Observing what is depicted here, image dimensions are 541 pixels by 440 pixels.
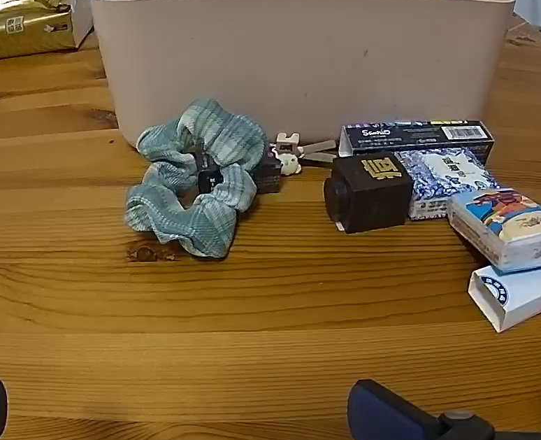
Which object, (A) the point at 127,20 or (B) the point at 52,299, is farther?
(A) the point at 127,20

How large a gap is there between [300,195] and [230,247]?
66 mm

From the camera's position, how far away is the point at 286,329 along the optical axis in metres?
0.25

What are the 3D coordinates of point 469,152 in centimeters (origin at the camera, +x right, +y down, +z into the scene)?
(13.8, -4.7, 34.0)

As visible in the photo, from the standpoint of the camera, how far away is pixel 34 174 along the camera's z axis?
0.34 metres

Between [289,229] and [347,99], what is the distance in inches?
3.77

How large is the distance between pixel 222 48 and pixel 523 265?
8.14 inches

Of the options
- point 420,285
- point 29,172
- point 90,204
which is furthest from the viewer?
point 29,172

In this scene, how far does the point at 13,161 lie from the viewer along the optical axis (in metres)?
0.35

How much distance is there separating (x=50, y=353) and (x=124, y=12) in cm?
19.1

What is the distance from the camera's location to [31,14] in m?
0.49

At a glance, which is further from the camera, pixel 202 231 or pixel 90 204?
pixel 90 204

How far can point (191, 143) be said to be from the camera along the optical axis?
0.955 ft

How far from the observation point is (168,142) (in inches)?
11.40

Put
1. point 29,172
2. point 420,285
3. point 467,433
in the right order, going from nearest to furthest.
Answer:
point 467,433 → point 420,285 → point 29,172

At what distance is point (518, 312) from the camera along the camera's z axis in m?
0.25

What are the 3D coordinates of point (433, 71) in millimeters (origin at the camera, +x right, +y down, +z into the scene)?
(111, -98, 327)

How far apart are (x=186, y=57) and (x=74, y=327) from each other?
167 mm

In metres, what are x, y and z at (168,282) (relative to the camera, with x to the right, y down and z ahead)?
(-0.053, 0.033, 0.270)

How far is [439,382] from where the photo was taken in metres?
0.23

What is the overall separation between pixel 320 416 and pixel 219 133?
0.520 ft

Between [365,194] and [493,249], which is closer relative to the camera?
[493,249]

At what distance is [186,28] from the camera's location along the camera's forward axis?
283 millimetres
